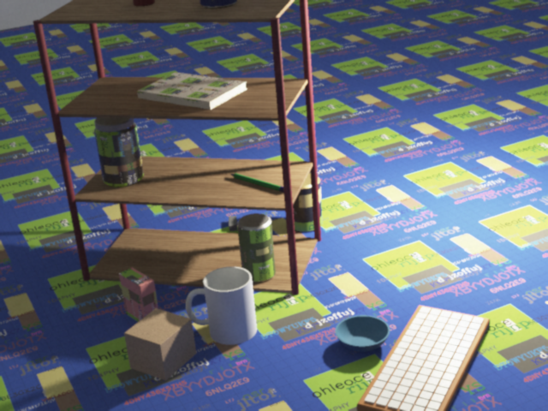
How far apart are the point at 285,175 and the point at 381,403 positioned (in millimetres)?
445

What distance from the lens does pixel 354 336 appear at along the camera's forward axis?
5.225 ft

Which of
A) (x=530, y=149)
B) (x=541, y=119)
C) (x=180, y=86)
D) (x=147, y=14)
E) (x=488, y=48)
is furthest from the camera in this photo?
(x=488, y=48)

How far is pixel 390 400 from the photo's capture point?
1.414m

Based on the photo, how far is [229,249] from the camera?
190.4cm

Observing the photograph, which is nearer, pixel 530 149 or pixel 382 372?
pixel 382 372

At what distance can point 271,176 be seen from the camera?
1.792 m

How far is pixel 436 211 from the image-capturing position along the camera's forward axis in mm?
2003

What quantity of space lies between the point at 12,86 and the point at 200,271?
150.7cm

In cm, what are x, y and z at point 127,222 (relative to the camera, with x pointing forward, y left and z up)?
(201.8, 32.5, -3.7)

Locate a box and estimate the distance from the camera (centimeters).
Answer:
(138, 294), 165.0 centimeters

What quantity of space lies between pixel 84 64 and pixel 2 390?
186.8 cm

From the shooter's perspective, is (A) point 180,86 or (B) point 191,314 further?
(A) point 180,86

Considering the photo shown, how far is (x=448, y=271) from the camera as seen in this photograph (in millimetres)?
1772

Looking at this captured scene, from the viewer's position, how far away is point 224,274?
163.4 centimetres

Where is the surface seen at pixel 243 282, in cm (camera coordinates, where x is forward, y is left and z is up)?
(163.3, 5.4, -13.9)

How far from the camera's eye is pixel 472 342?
153.2 cm

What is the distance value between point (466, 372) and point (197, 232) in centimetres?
72.6

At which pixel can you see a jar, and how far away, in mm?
(118, 151), 1761 mm
